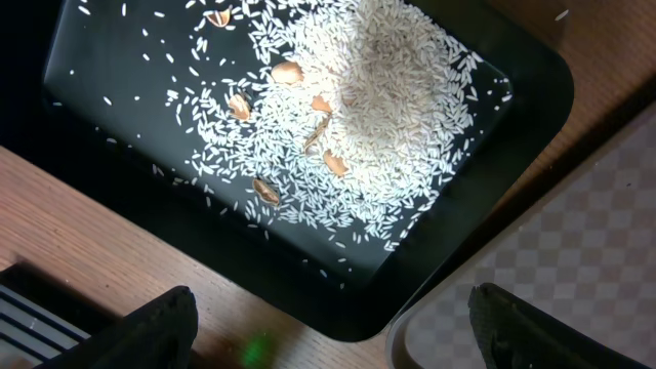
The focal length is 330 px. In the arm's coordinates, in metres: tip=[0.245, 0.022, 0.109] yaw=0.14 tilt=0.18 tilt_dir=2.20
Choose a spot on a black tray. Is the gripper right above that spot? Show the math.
Black tray: at (48, 133)
Going straight down, the gripper lands at: (345, 185)
Offset right in the image ~ -0.181 m
Offset up in the image ~ 0.030 m
Image right, in the arm's axes = (cos(yaw), sin(yaw)) = (cos(0.14), sin(0.14)) = (0.990, 0.140)
Image up, in the arm's axes = (-sin(yaw), cos(yaw)) = (-0.140, 0.990)
Move = offset right * image right + offset up * image up = -0.181 * (0.990, 0.140) + 0.030 * (-0.140, 0.990) = (-0.183, 0.004) m
Target = tip + move = (0.245, 0.022) + (-0.183, 0.004) = (0.062, 0.026) m
Length of the move = sqrt((-0.183)**2 + 0.004**2) = 0.183 m
Lined up (within 0.02 m)? 0.183 >= 0.02, so no
